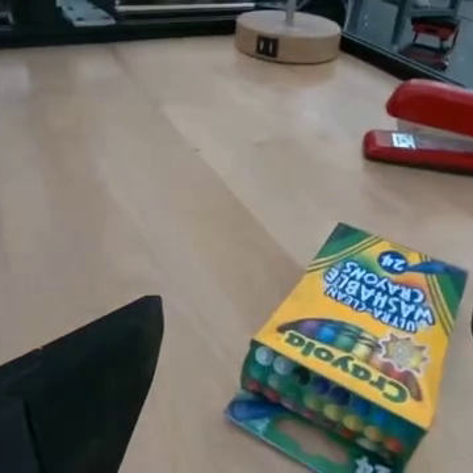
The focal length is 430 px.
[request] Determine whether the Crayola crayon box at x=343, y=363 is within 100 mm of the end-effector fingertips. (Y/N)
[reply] Y
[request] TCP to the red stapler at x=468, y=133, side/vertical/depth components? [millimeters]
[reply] 137 mm to the right, 16 mm up and 240 mm forward in the hand's frame.
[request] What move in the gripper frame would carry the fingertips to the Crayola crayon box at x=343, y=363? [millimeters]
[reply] Measured from the fingertips in the end effector's frame, the Crayola crayon box at x=343, y=363 lies 15 mm to the right, 47 mm down and 40 mm forward.
